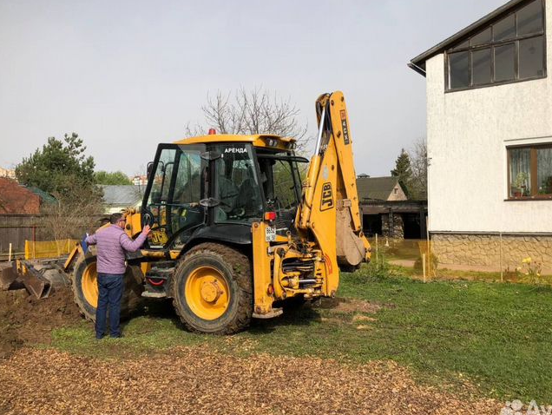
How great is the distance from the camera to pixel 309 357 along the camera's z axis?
20.7 feet

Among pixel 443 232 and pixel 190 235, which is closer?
pixel 190 235

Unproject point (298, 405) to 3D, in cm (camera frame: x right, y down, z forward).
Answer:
(20, 180, 480)

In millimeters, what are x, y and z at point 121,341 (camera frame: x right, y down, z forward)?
(-2102, 1828, 7176)

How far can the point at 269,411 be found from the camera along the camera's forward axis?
466cm

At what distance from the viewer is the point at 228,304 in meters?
7.17

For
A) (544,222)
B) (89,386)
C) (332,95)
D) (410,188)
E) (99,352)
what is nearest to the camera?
(89,386)

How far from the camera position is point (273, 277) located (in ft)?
22.9

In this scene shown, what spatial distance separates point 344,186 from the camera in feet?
27.1

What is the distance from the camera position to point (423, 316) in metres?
8.56

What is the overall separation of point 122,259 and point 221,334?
5.97ft

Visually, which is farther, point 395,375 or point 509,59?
point 509,59

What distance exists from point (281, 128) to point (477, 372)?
15.4 meters

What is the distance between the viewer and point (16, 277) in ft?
33.3

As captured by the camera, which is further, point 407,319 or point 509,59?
point 509,59

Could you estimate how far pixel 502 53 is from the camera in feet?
49.7

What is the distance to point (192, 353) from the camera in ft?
21.2

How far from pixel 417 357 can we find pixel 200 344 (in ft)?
9.01

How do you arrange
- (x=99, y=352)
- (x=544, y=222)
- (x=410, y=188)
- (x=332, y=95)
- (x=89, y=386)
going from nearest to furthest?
1. (x=89, y=386)
2. (x=99, y=352)
3. (x=332, y=95)
4. (x=544, y=222)
5. (x=410, y=188)

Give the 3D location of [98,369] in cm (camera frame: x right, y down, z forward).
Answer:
(-200, 182, 593)

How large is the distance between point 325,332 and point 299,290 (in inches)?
32.2

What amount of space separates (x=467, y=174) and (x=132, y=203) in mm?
43850

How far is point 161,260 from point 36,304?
265 centimetres
